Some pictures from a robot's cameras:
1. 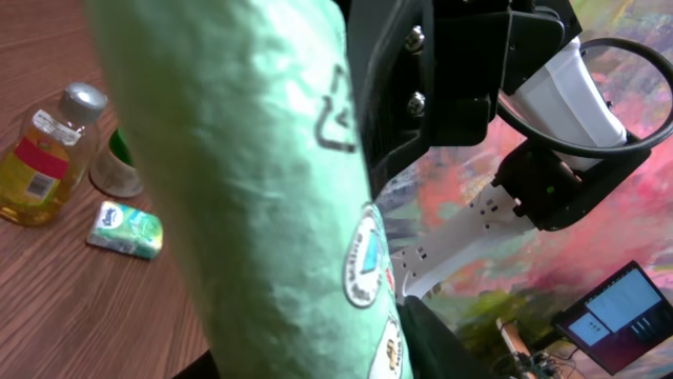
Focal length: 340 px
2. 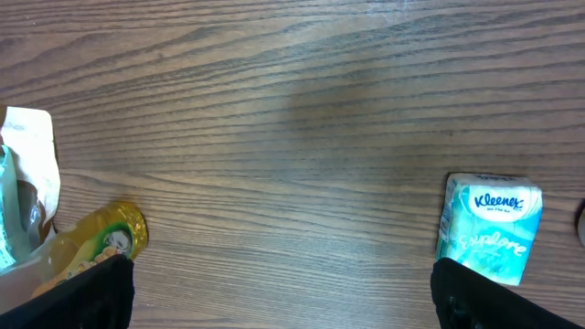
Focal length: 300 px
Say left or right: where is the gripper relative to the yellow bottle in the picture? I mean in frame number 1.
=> right
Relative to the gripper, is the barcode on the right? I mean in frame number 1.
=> no
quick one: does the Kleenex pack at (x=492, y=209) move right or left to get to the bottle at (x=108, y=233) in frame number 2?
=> left
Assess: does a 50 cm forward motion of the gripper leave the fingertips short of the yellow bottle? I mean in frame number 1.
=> no
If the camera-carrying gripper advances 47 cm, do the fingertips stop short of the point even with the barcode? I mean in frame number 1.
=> no
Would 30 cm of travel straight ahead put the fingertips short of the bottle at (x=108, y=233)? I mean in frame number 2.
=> no
